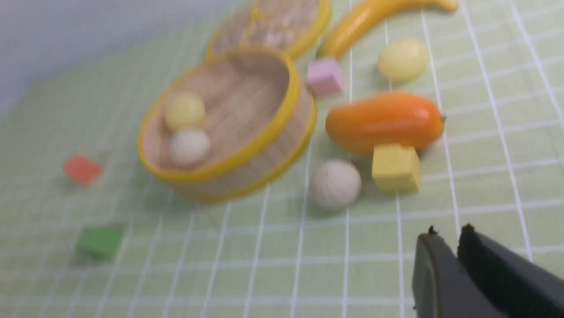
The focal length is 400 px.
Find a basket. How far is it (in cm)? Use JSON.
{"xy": [251, 114], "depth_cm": 56.3}
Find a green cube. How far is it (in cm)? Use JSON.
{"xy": [106, 243], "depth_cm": 55.0}
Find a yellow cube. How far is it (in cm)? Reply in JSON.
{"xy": [396, 166], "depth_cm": 38.4}
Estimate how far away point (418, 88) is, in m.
0.480
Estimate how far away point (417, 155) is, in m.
0.417
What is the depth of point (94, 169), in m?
0.691
